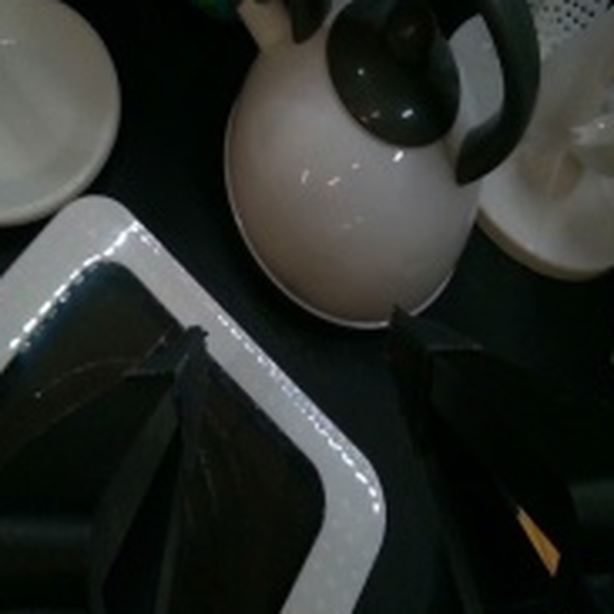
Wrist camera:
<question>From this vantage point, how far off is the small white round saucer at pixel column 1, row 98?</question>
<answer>roughly 24.1 cm</answer>
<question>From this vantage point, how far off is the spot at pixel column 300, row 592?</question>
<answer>roughly 18.2 cm</answer>
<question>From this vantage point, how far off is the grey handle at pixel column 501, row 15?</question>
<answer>roughly 17.3 cm</answer>
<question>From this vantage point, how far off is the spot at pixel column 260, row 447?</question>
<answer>roughly 19.3 cm</answer>
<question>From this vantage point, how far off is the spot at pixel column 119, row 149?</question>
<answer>roughly 25.3 cm</answer>
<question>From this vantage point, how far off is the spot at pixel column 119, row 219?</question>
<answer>roughly 20.8 cm</answer>
